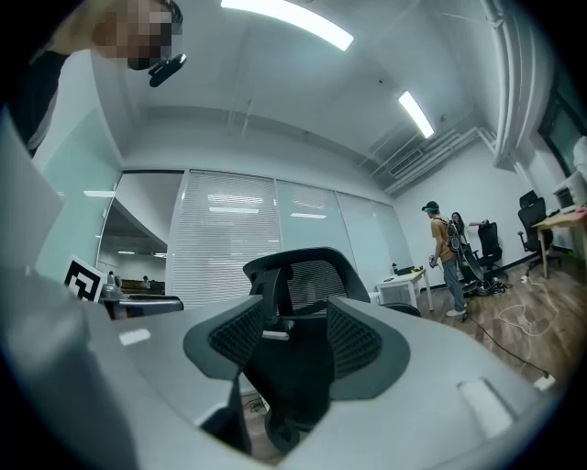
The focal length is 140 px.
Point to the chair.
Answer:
(307, 274)

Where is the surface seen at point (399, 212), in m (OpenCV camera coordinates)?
(2.701, -0.493, 3.035)

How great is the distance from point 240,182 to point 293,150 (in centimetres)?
120.1

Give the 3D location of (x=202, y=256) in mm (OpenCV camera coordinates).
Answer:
(-851, 230, 1142)

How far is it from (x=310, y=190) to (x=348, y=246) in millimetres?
1002

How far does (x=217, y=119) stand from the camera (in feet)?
5.756

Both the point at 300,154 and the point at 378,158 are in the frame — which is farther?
the point at 378,158

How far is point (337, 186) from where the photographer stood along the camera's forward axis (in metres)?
2.323

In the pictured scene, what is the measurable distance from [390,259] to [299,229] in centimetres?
193.0

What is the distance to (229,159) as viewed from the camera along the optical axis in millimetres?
1609

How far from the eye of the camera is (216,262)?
118.2 centimetres

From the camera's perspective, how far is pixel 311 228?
176.6 centimetres

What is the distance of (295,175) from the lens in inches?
78.44

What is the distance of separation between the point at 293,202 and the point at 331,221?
616 mm

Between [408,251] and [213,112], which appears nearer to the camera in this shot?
[213,112]

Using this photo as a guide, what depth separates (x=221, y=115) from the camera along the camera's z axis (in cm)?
168.0

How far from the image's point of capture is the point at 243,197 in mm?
1532
